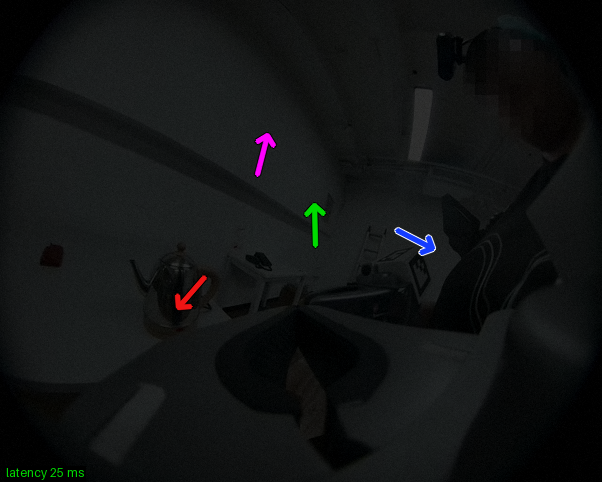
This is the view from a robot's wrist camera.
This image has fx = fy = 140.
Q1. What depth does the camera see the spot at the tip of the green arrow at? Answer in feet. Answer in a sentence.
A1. Looking through the camera, the spot at the tip of the green arrow is about 7.5 feet away.

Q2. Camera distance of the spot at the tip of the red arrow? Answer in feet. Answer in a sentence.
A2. The depth of the spot at the tip of the red arrow is 0.8 feet.

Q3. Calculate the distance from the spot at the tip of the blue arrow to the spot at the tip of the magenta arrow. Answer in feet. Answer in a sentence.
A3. The 3D distance between the spot at the tip of the blue arrow and the spot at the tip of the magenta arrow comes to 11.6 feet.

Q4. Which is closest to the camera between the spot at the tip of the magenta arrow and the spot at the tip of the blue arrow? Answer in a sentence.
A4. Depth-wise, of the spot at the tip of the magenta arrow and the spot at the tip of the blue arrow, the nearer is the spot at the tip of the magenta arrow.

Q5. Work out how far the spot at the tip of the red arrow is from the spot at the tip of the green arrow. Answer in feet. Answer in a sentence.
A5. The actual distance between the spot at the tip of the red arrow and the spot at the tip of the green arrow is close to 7.3 feet.

